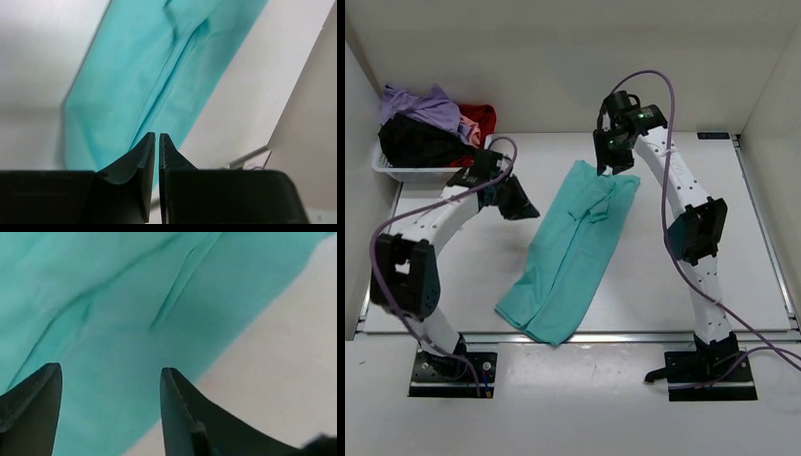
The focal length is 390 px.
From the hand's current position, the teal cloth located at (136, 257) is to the right.
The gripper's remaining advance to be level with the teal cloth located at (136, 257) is 6 inches.
